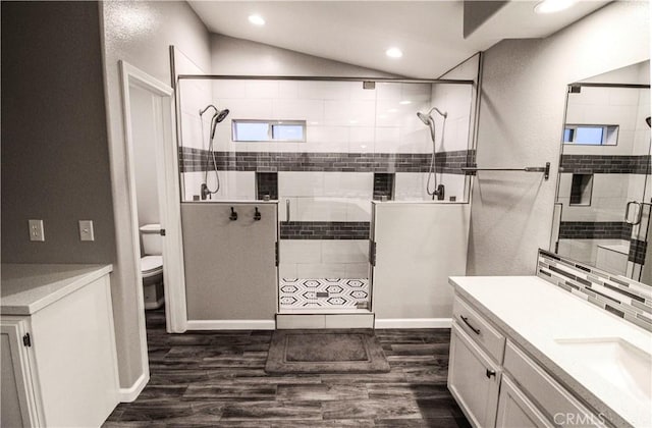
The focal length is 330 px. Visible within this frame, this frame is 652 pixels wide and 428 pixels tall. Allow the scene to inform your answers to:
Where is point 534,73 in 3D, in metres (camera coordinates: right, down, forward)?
(1.32, -0.89, 2.11)

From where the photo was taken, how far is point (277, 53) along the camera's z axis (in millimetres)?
3826

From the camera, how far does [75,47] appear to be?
1736 mm

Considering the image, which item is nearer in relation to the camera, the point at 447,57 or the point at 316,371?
the point at 316,371

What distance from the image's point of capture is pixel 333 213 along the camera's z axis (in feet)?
12.7

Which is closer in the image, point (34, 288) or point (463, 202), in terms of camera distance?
point (34, 288)

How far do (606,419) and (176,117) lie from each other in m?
3.07

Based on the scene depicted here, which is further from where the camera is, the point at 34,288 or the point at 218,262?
the point at 218,262

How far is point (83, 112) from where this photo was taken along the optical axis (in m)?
1.78

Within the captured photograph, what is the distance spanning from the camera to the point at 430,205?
2.96 m

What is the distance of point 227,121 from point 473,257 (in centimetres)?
281

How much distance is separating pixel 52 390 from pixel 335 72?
366 cm

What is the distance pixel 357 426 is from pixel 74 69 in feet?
8.22

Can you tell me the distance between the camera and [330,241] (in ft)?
12.9

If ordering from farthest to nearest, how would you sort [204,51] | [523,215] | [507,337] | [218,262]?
1. [204,51]
2. [218,262]
3. [523,215]
4. [507,337]

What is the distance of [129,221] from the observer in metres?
2.01

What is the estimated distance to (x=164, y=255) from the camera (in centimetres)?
280

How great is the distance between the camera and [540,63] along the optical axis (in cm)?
205

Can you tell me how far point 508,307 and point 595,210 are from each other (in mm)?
698

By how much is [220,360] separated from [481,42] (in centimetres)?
312

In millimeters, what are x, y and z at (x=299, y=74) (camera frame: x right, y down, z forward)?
(-313, -1610, 3848)

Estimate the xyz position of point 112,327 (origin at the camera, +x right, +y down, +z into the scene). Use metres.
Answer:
(-1.28, 0.68, 1.99)

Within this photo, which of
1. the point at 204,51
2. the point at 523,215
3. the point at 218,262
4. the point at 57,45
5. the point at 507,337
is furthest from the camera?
the point at 204,51
